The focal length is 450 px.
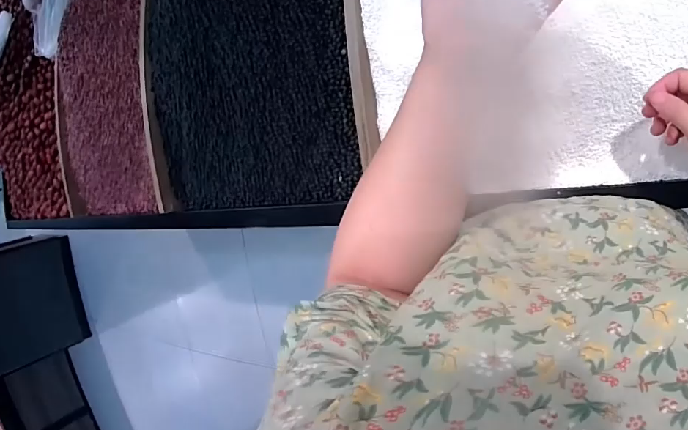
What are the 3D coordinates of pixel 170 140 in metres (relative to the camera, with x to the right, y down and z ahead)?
(-0.306, -0.119, 0.733)

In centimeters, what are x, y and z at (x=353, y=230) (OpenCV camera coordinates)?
(0.8, 1.3, 36.7)

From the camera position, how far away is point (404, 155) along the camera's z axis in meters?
0.350

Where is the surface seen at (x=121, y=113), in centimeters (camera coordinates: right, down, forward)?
(-43.0, -17.4, 75.9)

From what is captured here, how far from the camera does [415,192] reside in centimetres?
35.0

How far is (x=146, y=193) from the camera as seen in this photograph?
2.704ft

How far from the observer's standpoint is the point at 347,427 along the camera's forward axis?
0.205m

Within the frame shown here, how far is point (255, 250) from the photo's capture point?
195.1 cm

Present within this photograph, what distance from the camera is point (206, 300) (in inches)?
91.78

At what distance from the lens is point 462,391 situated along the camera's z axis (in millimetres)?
206

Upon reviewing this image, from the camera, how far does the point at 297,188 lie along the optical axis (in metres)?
0.612

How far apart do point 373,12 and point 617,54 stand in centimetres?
27.5

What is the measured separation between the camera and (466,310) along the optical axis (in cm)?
24.7
